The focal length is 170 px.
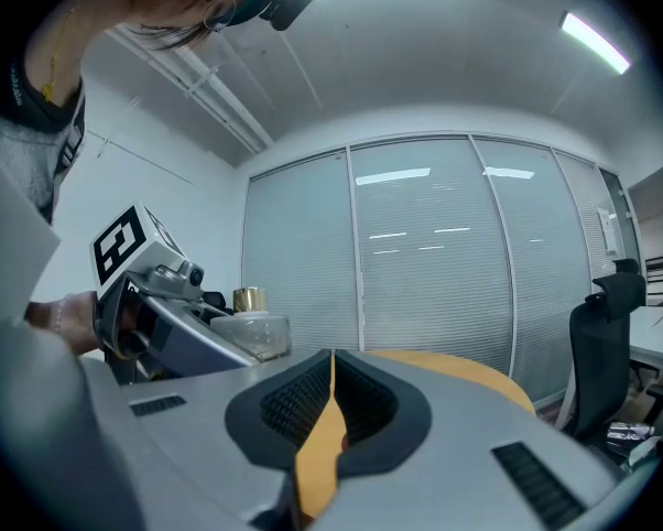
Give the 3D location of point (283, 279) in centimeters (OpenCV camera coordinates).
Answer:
(-38.5, 11.1, 131.0)

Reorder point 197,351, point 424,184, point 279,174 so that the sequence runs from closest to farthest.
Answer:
point 197,351 < point 424,184 < point 279,174

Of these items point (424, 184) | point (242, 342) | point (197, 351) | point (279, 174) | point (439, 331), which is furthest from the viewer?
point (279, 174)

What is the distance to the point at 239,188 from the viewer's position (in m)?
1.62

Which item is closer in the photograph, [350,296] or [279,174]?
[350,296]

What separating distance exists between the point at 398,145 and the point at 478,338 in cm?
157.3

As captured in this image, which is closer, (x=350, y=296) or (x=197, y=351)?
(x=197, y=351)

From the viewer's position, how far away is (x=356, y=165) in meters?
1.25

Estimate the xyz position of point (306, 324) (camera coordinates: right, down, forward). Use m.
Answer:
(-0.186, 0.442, 1.202)

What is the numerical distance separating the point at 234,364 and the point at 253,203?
5.765 ft

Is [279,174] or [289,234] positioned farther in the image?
[279,174]

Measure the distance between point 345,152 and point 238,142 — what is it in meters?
1.55

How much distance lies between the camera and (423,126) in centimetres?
109.9

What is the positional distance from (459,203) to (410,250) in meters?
0.52

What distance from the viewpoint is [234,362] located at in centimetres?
8.1

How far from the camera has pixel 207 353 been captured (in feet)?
0.26

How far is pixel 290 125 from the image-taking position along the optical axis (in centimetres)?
154.9

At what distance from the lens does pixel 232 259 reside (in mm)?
1493

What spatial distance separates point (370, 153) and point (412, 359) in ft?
5.01

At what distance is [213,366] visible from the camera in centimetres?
7.9

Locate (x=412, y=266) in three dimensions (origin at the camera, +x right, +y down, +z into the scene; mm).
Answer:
(534, 3, 1036)

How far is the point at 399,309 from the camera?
3.376ft

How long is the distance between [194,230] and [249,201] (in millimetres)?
611
